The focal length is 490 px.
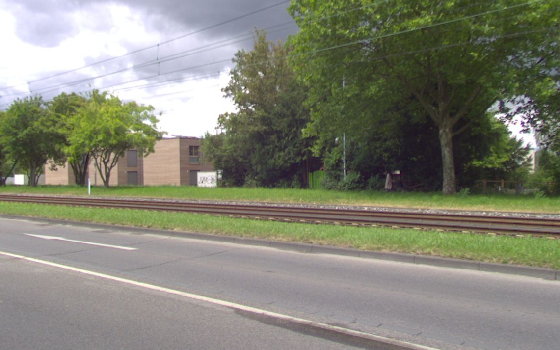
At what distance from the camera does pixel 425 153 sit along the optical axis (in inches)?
1248

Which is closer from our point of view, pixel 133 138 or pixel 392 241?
pixel 392 241

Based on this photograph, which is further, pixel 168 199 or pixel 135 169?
pixel 135 169

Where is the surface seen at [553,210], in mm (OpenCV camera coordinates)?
(9187, 1151, 17635)

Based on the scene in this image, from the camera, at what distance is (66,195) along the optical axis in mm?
35155

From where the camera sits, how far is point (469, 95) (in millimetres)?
24789

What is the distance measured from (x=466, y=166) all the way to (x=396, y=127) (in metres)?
5.59

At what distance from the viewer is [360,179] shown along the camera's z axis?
34.2 m

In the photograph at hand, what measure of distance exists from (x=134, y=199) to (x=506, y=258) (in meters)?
25.1

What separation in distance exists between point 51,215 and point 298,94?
22322 millimetres

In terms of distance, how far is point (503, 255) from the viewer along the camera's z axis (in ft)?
26.4

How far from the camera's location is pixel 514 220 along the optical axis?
16679 millimetres

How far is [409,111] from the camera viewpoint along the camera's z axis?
2924cm

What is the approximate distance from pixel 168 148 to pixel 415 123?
3576cm

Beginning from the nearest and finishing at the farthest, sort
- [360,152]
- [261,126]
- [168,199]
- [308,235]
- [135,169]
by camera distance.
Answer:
1. [308,235]
2. [168,199]
3. [360,152]
4. [261,126]
5. [135,169]

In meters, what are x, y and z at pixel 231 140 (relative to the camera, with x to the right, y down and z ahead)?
(-4.23, -2.85, 41.80)

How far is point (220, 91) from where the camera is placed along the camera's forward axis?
1728 inches

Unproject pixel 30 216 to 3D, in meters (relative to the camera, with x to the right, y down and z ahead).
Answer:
(-8.71, 1.41, 16.36)

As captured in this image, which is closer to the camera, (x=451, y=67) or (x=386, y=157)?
(x=451, y=67)

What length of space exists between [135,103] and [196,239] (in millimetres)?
29086

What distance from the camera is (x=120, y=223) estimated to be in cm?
1338

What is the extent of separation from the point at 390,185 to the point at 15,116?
104 ft

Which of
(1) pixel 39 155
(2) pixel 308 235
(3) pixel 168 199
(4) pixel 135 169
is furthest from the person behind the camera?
(4) pixel 135 169
